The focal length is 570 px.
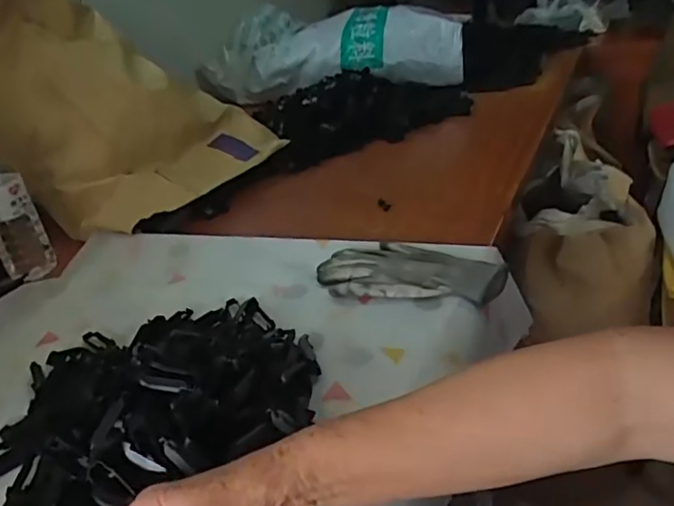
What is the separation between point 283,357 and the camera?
0.547 metres

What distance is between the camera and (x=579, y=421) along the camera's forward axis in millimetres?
336

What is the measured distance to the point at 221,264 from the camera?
0.751 m

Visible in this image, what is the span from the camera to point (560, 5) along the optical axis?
171.1 centimetres

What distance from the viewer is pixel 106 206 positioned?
2.981 ft

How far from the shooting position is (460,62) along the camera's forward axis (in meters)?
1.396

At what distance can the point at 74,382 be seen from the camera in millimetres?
592

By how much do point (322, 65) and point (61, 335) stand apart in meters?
1.103

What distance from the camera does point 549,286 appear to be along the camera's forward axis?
3.149 feet

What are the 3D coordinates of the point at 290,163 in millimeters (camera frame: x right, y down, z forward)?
(-90, -173, 1096)

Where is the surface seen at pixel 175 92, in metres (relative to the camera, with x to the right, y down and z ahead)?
(-0.294, -0.291, 1.025)

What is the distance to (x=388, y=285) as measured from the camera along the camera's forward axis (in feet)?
2.152

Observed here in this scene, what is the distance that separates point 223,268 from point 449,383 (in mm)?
454

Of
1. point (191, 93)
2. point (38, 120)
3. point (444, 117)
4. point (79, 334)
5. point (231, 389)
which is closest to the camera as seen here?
point (231, 389)

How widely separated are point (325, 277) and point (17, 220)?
17.99 inches

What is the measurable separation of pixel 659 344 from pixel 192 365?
0.377 meters

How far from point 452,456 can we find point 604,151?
5.156ft

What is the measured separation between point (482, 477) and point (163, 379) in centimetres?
28.5

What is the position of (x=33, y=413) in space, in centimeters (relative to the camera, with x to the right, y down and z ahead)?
(-30.1, 15.8, 55.6)

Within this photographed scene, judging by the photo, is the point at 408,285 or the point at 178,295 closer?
the point at 408,285

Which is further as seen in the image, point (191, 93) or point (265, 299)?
point (191, 93)

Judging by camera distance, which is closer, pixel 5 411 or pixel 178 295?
pixel 5 411

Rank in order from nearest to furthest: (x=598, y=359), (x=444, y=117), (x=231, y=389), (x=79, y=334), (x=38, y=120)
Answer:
1. (x=598, y=359)
2. (x=231, y=389)
3. (x=79, y=334)
4. (x=38, y=120)
5. (x=444, y=117)
